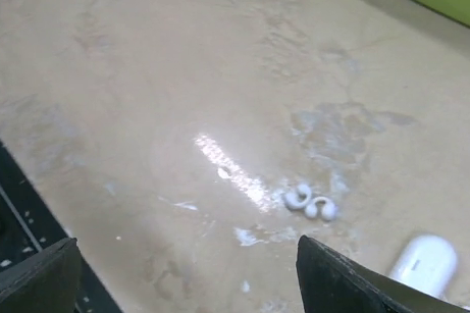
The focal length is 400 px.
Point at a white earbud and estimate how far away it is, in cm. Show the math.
Location: (297, 199)
Endpoints: (286, 205), (310, 190)
Apparent size = √((310 − 286)² + (205 − 190)²) = 28 px
Real size ≈ 2.7 cm
Depth = focal length × real size / apparent size = 400 × 2.7 / 28 = 38.6 cm
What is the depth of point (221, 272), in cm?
38.7
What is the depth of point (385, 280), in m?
0.099
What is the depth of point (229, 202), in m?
0.406
